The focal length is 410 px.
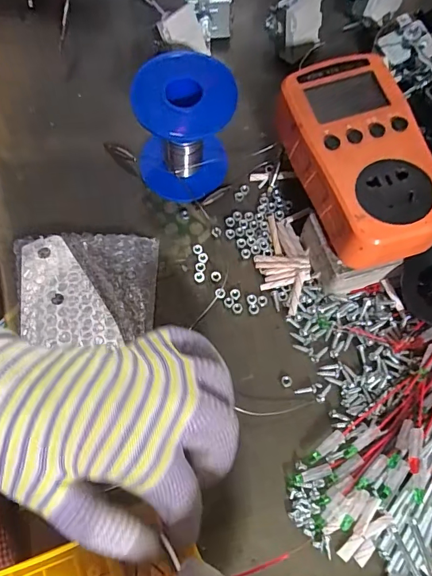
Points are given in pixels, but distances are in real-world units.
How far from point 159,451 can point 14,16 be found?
0.398 metres

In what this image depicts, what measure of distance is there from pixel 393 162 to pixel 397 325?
0.332 ft

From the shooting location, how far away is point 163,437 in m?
0.162

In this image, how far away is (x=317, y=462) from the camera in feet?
0.791

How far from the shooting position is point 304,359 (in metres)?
0.273

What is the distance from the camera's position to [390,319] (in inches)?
11.14

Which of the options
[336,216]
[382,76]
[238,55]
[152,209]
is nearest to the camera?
[336,216]

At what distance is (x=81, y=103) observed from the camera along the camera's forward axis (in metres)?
0.352

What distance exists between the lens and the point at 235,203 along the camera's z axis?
0.321 meters

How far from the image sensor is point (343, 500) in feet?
0.757

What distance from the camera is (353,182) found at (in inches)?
9.74

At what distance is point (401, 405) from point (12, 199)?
0.309 m

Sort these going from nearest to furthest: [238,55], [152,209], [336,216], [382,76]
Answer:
[336,216] → [382,76] → [152,209] → [238,55]

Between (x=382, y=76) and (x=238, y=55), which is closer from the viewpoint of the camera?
(x=382, y=76)

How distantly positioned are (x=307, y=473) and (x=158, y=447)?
0.123 m

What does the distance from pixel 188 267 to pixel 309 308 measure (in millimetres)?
88

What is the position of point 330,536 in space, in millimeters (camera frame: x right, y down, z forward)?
(68, 147, 226)

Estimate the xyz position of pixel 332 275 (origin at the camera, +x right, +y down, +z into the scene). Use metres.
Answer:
(0.072, -0.005, 0.267)

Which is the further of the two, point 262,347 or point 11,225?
point 11,225

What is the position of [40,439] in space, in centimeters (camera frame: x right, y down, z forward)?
(-7.1, 6.1, 15.2)

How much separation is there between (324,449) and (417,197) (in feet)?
0.499

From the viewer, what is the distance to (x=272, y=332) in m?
0.281

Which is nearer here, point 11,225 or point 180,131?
point 180,131
